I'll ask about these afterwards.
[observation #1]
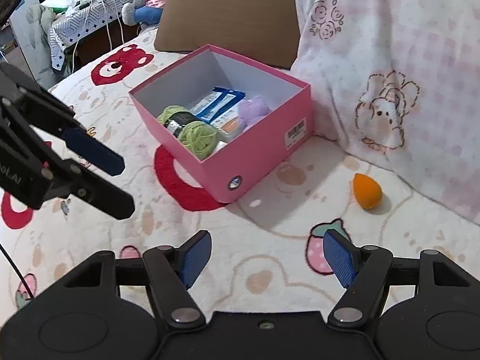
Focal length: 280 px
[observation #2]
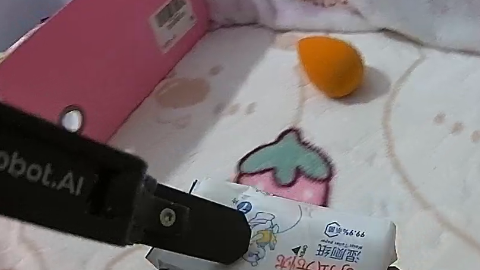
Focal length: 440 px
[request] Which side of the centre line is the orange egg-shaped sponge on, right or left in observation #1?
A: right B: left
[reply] A: right
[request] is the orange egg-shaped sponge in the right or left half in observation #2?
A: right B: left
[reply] A: right
